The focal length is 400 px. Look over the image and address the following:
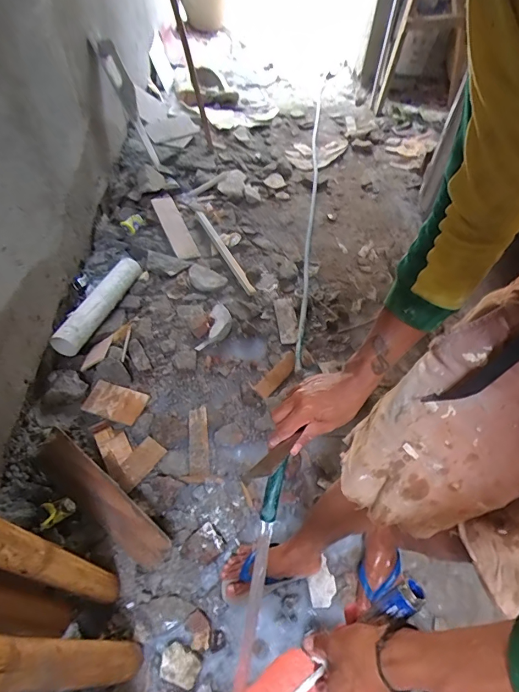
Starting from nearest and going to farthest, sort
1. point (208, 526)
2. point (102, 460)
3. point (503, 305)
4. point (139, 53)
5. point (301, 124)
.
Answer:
1. point (503, 305)
2. point (208, 526)
3. point (102, 460)
4. point (139, 53)
5. point (301, 124)

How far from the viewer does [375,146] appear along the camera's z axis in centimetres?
241.7

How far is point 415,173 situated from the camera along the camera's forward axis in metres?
2.190

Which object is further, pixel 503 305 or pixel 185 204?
pixel 185 204

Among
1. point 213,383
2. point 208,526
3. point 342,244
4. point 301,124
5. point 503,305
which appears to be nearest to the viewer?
point 503,305

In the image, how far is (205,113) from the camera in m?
2.207

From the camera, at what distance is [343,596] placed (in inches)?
37.14

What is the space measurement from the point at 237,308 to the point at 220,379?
310 mm

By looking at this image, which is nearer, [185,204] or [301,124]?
[185,204]

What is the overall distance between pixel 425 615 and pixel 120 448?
0.889 metres

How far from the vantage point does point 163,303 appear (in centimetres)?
151.9

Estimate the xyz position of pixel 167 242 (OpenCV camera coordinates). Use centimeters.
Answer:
(-39.4, -44.6, 171.0)

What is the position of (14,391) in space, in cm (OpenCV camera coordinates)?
(-67.6, 12.6, 109.5)

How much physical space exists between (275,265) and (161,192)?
2.454 feet

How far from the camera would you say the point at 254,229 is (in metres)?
1.837

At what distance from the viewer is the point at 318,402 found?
50.4 centimetres

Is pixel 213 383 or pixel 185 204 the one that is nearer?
pixel 213 383

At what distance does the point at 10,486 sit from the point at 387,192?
2.077 meters

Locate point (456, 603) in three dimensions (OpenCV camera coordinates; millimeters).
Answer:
(469, 615, 949)

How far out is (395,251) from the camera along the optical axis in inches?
69.56

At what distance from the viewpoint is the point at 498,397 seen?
17.39 inches

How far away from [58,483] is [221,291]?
850 millimetres

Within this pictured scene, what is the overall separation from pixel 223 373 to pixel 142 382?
0.262m
